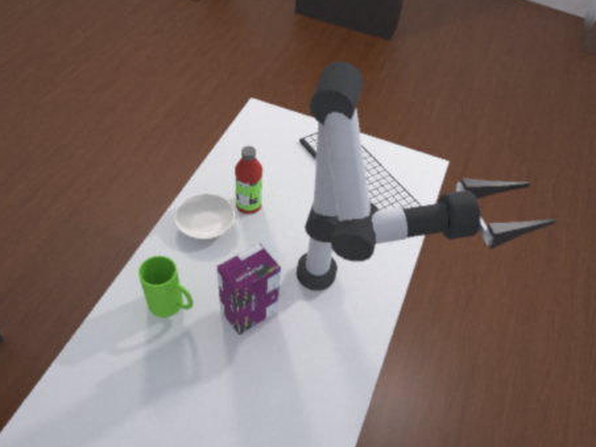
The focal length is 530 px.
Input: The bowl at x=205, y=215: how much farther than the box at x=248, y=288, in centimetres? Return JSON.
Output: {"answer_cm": 28.4}
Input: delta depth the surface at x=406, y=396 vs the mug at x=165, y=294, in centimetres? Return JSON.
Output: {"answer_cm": 66.7}
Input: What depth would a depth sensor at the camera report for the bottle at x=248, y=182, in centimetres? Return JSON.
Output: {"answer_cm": 113.1}
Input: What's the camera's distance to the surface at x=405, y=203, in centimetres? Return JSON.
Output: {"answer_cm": 124.3}
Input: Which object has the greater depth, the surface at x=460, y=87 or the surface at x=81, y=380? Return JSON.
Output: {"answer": "surface at x=460, y=87"}
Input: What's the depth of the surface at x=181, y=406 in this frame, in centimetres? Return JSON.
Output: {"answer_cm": 91.9}
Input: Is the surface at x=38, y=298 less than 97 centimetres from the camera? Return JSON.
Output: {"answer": false}
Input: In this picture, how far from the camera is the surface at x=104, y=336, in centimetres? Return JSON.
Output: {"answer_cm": 99.3}
